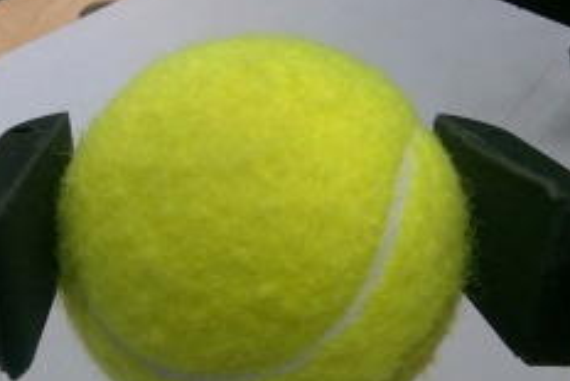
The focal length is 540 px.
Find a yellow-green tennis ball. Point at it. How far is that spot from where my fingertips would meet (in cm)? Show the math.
Where the fingertips would meet: at (239, 173), depth ≈ 10.8 cm
Yellow-green tennis ball: at (261, 219), depth ≈ 7.4 cm
Ahead = object depth - fingertip depth = 7.4 - 10.8 = -3.4 cm
Right of the fingertips ≈ 0.2 cm
Down from the fingertips ≈ 0.8 cm
Distance = √(ahead² + right² + down²) = √((-3.4)² + 0.2² + 0.8²) = 3.5 cm
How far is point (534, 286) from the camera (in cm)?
8.1
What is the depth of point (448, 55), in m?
0.419
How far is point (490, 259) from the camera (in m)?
0.092
